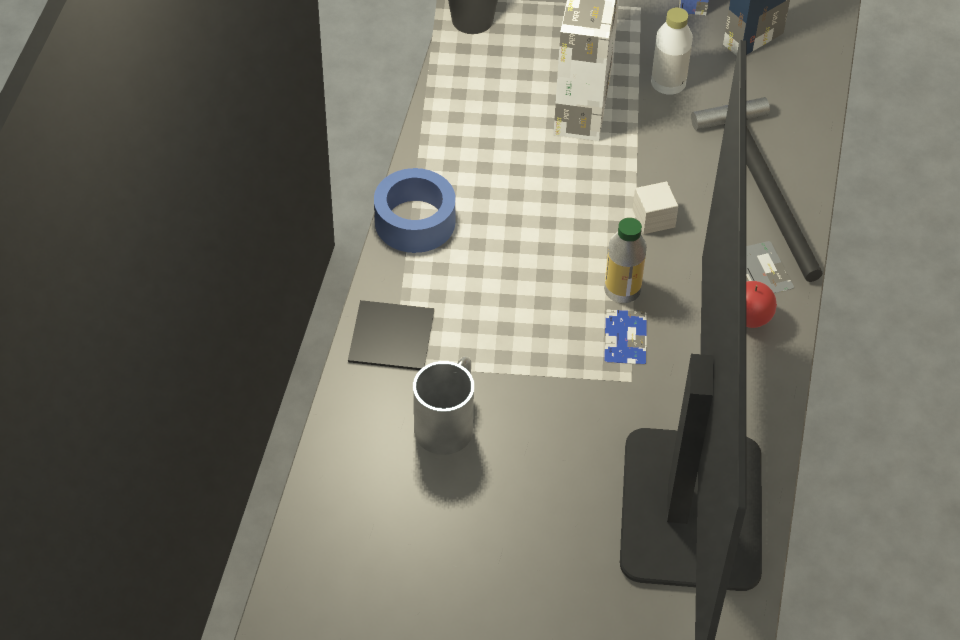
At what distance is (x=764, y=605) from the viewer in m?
2.25

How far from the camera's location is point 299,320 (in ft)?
11.78

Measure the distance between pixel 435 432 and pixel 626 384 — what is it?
27.2cm

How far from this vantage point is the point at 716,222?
2.25 metres

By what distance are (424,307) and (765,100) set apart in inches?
23.82

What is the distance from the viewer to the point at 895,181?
392.6 centimetres

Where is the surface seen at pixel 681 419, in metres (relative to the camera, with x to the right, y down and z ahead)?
(0.233, 0.115, 2.195)

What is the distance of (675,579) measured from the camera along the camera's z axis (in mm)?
2259

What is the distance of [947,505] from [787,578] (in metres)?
0.34

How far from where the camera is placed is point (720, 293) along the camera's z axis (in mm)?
2114

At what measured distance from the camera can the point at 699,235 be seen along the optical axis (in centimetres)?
259.9

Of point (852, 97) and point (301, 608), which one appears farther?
point (852, 97)

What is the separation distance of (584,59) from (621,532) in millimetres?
673

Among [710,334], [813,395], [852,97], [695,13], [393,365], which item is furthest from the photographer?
[852,97]

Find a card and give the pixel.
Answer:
(766,267)

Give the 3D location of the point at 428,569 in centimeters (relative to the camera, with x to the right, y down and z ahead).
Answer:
(-6.2, 29.9, 227.3)

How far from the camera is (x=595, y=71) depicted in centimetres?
259.5

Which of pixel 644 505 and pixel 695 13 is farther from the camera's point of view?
pixel 695 13

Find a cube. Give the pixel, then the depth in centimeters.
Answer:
(655, 207), 256.7 centimeters
